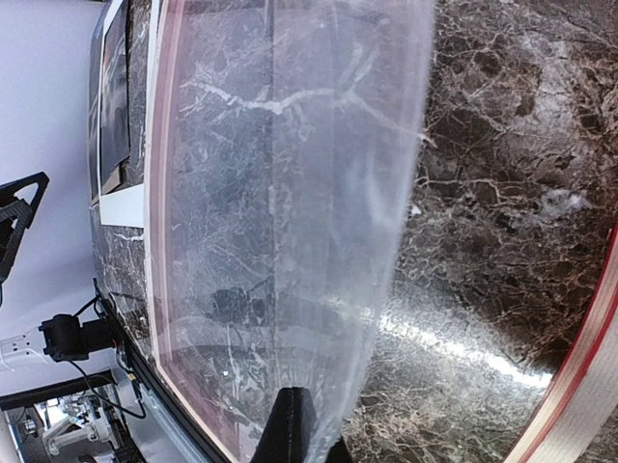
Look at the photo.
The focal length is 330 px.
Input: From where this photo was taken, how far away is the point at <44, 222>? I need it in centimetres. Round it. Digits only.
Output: 61
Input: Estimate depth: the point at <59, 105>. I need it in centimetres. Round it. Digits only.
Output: 58
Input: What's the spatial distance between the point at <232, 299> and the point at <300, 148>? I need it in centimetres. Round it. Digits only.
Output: 12
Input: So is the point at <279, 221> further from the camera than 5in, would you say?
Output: Yes
